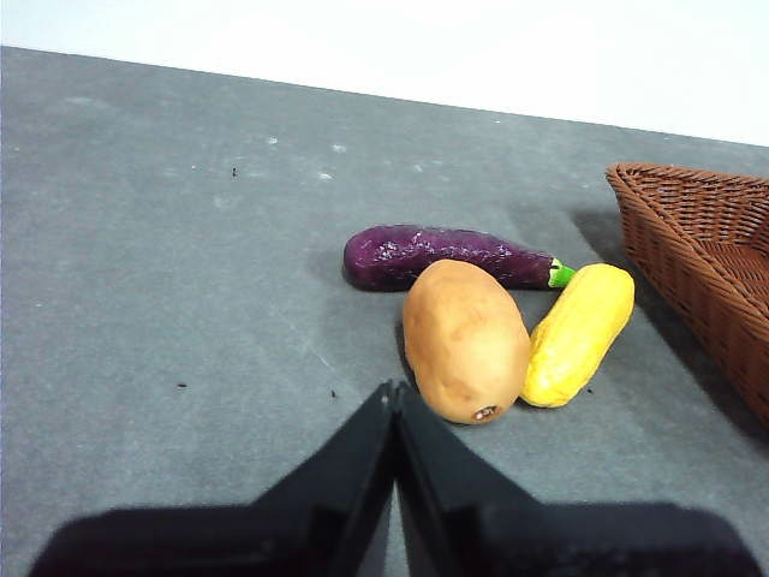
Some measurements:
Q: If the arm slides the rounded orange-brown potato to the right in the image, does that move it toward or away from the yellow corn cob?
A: toward
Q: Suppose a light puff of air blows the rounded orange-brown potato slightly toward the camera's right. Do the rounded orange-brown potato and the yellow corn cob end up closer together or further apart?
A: closer together
